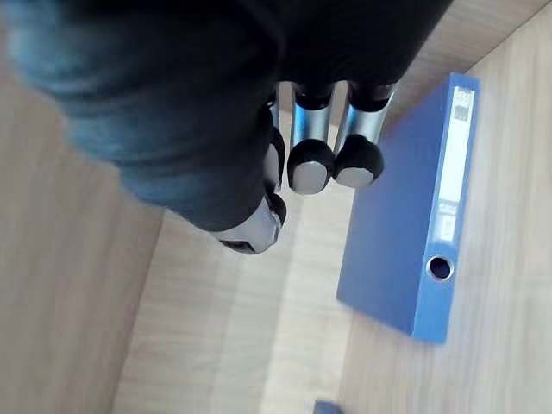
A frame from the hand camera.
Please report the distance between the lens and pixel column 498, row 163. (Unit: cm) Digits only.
24.0
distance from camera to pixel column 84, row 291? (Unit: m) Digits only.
0.269
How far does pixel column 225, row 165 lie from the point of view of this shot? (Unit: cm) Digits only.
6.1
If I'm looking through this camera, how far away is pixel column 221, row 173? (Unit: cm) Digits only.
6.2
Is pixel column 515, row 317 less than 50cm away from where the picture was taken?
yep
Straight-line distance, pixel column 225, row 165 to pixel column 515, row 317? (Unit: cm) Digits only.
25.8
